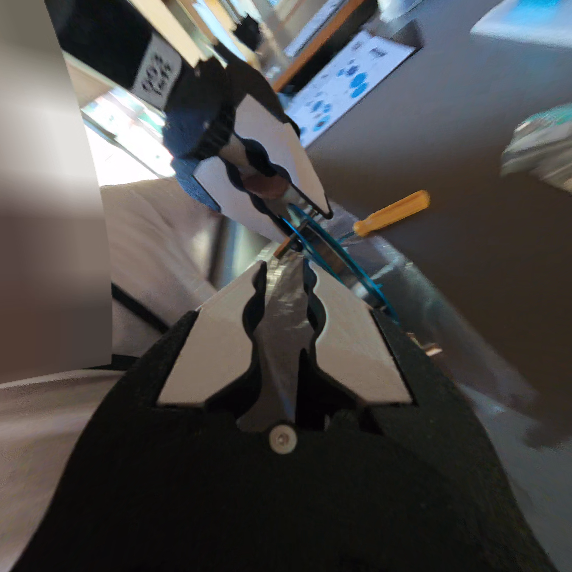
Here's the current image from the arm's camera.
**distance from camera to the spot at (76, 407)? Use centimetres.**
The camera is 19.7 centimetres from the spot at (76, 407).

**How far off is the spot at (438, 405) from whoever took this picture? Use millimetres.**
Roughly 62 millimetres.

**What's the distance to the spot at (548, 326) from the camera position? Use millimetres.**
Depth: 139 millimetres.

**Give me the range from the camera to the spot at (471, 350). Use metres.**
The spot at (471, 350) sits about 0.156 metres away.

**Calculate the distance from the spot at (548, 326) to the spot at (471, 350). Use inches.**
1.6 inches

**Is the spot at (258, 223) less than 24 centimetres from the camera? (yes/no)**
Yes.

